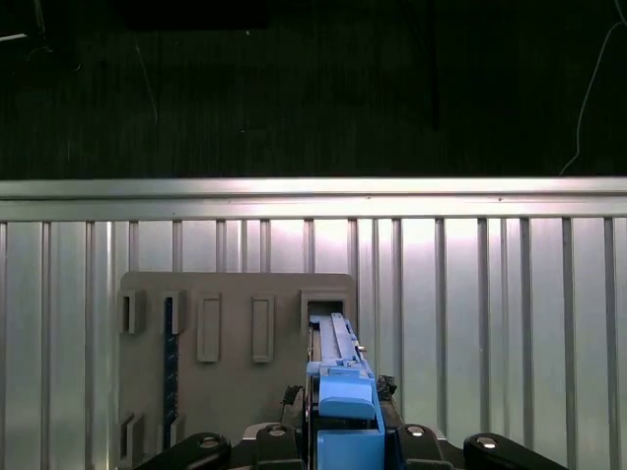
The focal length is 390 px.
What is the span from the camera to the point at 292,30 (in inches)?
46.89

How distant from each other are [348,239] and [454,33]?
3.731 ft

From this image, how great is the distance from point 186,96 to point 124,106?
0.189m

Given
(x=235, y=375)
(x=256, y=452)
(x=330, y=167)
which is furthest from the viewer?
(x=330, y=167)

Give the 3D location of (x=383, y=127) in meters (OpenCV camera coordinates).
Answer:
(0.212, -0.324, 1.178)

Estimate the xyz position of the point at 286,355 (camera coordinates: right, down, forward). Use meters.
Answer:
(-0.024, 0.105, 0.338)

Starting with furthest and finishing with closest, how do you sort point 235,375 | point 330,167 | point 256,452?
1. point 330,167
2. point 235,375
3. point 256,452

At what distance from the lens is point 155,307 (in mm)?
338

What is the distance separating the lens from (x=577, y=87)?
1.206 metres

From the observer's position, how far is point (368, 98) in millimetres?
1183

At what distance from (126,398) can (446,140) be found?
1.102 metres

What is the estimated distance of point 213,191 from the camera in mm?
352

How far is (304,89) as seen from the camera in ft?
3.874

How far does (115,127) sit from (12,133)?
0.314 m

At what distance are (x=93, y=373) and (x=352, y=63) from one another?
1111mm

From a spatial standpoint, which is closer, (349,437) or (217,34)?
(349,437)

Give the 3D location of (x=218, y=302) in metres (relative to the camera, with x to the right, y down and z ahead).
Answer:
(-0.082, 0.059, 0.335)

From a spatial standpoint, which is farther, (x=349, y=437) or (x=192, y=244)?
(x=192, y=244)

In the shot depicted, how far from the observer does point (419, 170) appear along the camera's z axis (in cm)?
117.2

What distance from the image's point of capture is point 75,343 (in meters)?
0.345

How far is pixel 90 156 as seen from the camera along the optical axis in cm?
116.0

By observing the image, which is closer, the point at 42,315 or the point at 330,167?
the point at 42,315

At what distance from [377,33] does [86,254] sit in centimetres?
113.3
